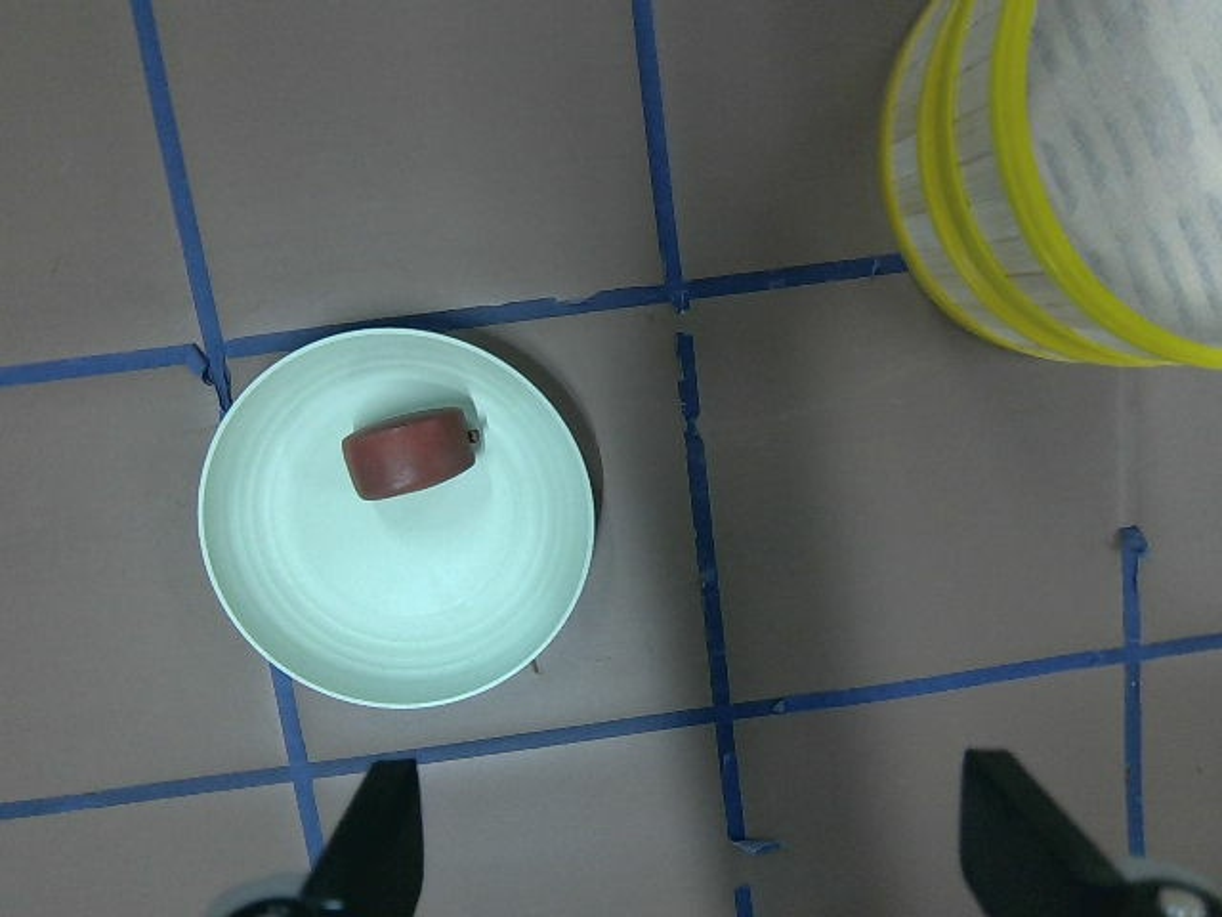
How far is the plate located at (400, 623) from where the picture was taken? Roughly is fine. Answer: 48 cm.
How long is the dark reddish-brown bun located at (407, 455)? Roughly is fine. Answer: 6 cm.
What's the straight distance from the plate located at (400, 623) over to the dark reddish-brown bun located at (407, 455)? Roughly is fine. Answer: 11 cm.
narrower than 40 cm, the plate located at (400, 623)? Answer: Yes.
